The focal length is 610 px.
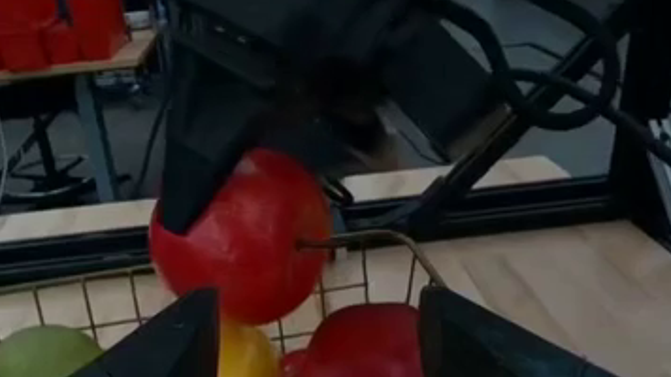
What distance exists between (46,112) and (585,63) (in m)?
2.345

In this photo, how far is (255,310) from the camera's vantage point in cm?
26.3

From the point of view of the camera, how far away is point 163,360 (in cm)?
7.2

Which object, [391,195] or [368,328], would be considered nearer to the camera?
[368,328]

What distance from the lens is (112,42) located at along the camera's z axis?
210.8cm

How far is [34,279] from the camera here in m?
0.591

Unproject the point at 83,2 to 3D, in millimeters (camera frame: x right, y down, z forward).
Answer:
(-857, -633, 2020)

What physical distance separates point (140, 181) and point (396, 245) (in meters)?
2.280

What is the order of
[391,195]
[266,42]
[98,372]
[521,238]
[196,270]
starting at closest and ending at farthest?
1. [98,372]
2. [266,42]
3. [196,270]
4. [521,238]
5. [391,195]

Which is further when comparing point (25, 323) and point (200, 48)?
point (25, 323)

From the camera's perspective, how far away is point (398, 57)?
269 millimetres

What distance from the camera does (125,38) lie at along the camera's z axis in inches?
88.11

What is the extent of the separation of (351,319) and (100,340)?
0.323 meters

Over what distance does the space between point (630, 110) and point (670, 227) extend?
0.120 meters

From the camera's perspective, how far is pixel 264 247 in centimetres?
25.3

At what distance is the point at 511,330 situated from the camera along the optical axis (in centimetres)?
8.9

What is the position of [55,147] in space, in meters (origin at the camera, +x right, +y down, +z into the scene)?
(-1.478, -0.216, 3.096)

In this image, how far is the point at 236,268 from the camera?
0.252 m

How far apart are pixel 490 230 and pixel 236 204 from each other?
450 millimetres

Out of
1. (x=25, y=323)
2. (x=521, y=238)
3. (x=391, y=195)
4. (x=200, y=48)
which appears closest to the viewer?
(x=200, y=48)

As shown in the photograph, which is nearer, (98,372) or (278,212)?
(98,372)

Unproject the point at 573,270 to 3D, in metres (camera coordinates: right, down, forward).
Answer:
(0.220, 0.077, 0.588)

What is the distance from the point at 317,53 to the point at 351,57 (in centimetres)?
4.3
